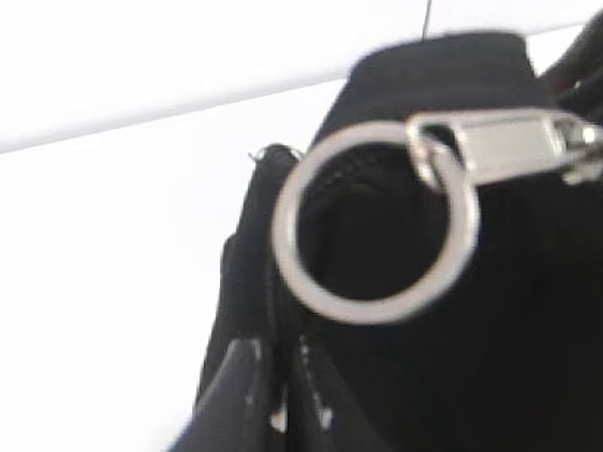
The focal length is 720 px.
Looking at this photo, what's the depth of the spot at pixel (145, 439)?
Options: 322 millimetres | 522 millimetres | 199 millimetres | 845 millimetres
322 millimetres
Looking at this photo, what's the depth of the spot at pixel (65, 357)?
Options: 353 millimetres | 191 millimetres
353 millimetres
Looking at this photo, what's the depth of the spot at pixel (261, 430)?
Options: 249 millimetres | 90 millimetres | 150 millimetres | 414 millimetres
90 millimetres
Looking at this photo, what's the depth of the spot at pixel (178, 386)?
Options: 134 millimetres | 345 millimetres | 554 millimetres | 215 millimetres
345 millimetres
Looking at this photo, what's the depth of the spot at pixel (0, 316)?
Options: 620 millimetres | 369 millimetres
369 millimetres
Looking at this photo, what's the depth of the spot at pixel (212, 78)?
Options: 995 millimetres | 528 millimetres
528 millimetres
